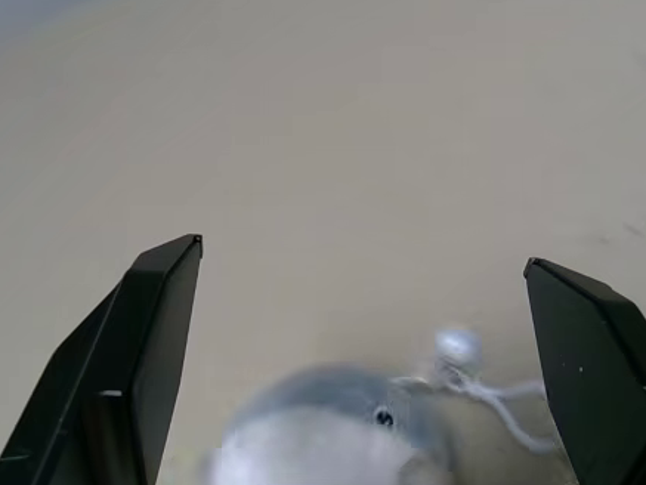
Estimate the camera's range to the point at (595, 363). (Unit: millimetres) Format: JSON
Answer:
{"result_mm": 99}
Please report the distance between the lens and the point at (104, 429). (Unit: millimetres) Format: JSON
Answer:
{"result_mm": 80}
What is the distance between the camera and the point at (161, 300) (millimetres)? Format: JSON
Answer:
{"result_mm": 98}
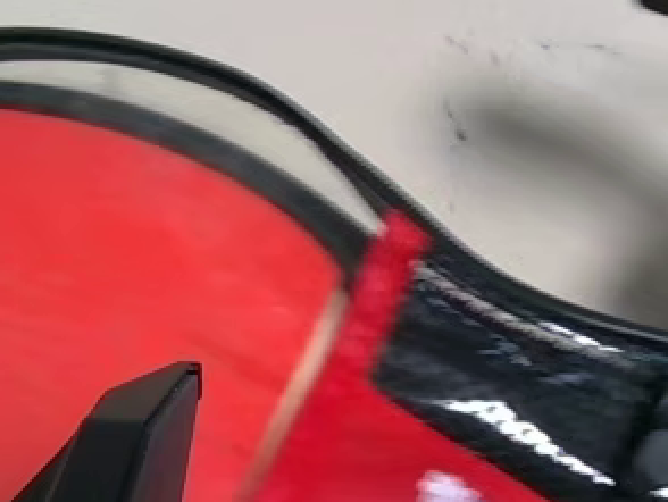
Estimate the camera's range to the point at (7, 23). (Unit: millimetres) Format: JSON
Answer:
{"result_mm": 304}
Please report the distance between the lens and the point at (144, 423). (Unit: millimetres) Format: JSON
Answer:
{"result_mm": 103}
What is the distance between the camera and the point at (112, 55) (millimetres)? Format: JSON
Answer:
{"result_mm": 296}
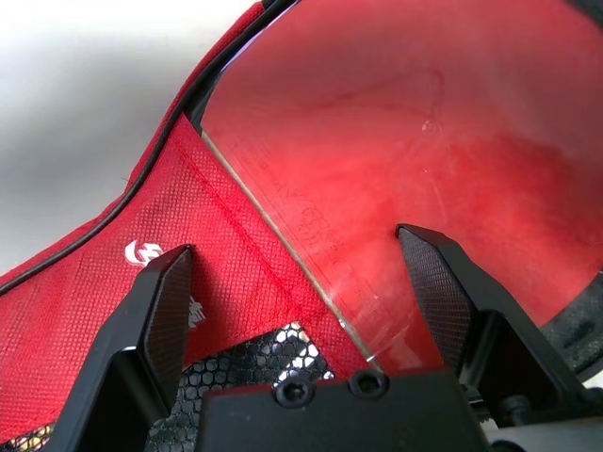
Estimate the camera's range to the ping-pong paddle at (396, 141). (Unit: millimetres) Format: JSON
Answer:
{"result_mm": 153}
Please report the distance between the lens and the point at (191, 196). (Unit: millimetres) Format: JSON
Answer:
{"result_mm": 154}
What is the distance between the camera and the point at (156, 379) (millimetres)? Format: JSON
Answer:
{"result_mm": 90}
